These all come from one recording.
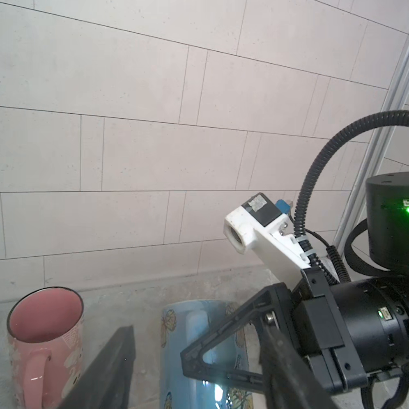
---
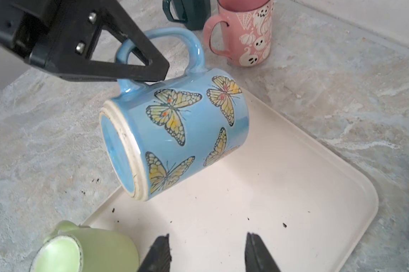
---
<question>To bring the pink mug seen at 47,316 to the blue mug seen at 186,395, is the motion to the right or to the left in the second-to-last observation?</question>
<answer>Right</answer>
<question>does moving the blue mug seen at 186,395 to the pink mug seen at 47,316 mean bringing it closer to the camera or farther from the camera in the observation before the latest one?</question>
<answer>Farther</answer>
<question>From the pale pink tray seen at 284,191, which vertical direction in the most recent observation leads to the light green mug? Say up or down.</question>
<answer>Down</answer>
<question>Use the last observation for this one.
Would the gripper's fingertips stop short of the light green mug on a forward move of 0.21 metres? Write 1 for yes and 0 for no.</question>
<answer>0</answer>
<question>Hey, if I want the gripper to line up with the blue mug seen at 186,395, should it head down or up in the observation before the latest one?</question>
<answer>Down</answer>
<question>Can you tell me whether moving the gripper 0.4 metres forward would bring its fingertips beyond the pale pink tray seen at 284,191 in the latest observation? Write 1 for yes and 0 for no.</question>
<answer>1</answer>
